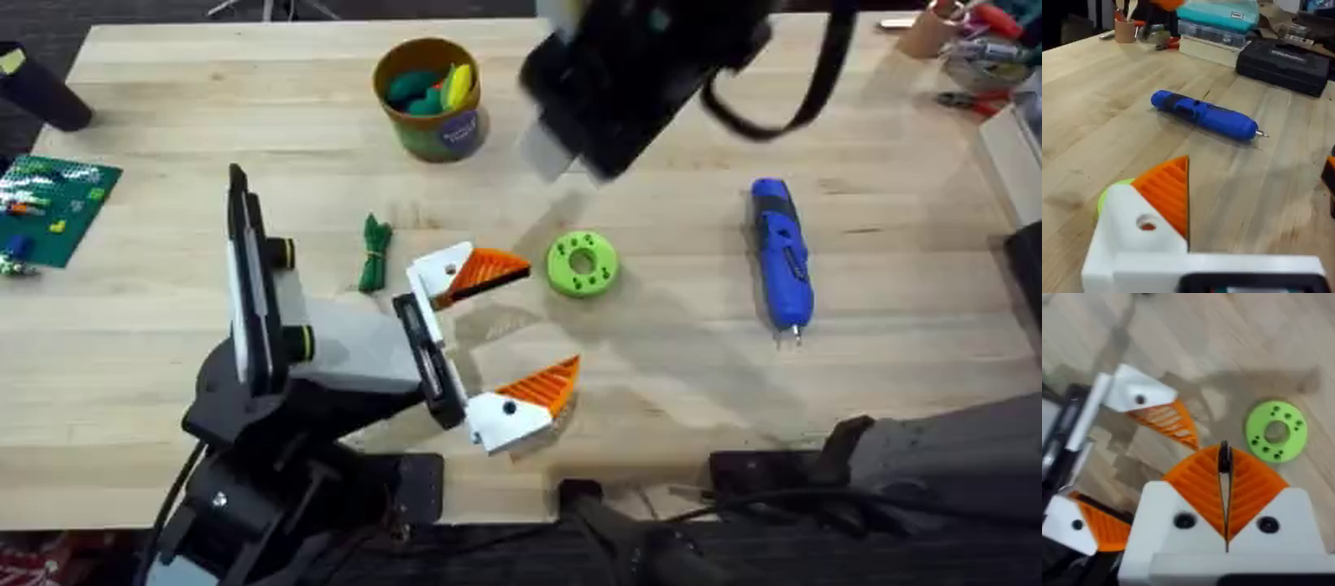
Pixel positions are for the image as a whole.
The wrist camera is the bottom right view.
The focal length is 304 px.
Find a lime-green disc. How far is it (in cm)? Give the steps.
Location: (1276, 431)
Edges: (1245, 431), (1307, 431)
Apparent size = 1307 - 1245 = 62 px
Real size ≈ 8.9 cm
Depth = focal length × real size / apparent size = 304 × 8.9 / 62 = 43.6 cm
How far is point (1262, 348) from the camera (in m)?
0.426
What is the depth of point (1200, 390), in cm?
43.9
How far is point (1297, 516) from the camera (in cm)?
13.7
